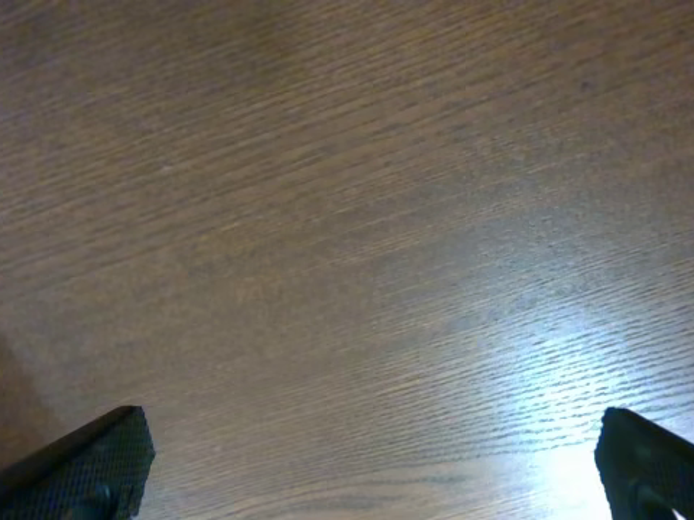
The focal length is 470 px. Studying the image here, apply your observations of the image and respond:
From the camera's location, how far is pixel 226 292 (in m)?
0.22

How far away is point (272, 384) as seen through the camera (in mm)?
234

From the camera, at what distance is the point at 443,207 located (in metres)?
0.21

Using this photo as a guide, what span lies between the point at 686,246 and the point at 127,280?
0.843 ft

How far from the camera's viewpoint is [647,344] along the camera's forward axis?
22.0 centimetres

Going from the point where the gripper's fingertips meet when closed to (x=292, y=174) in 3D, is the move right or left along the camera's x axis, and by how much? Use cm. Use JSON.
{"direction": "left", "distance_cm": 2.7}

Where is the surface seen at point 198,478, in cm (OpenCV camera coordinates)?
(-7.8, 11.6, 25.2)

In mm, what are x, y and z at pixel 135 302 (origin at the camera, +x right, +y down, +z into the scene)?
(-99, 20, 225)

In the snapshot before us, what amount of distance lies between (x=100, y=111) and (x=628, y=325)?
0.842ft

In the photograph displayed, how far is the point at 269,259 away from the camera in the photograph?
0.22 m

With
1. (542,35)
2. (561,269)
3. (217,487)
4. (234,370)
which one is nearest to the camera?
(542,35)

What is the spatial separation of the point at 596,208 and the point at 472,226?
0.183 ft

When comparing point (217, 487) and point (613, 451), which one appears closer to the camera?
point (613, 451)

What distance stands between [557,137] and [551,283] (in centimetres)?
6.6

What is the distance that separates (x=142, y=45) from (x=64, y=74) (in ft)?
0.12

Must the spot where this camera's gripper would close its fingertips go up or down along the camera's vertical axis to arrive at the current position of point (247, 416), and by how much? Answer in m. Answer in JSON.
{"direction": "down", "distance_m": 0.045}

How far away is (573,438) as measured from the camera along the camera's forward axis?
0.775 feet

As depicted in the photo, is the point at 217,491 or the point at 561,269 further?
the point at 217,491

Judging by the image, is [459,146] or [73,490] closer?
[73,490]

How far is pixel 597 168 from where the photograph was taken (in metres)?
0.20

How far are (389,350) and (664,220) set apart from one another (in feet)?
0.45

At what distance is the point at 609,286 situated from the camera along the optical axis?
0.697ft

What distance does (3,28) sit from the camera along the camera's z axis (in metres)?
0.19

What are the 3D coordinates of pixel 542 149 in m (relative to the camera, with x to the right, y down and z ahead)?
(0.084, -0.047, 0.197)

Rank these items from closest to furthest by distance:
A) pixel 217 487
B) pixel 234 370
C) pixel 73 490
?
pixel 73 490 → pixel 234 370 → pixel 217 487

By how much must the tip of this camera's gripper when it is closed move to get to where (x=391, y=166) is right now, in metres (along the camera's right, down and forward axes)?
(0.015, -0.075, 0.107)

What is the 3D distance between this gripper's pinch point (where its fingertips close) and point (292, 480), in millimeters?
179
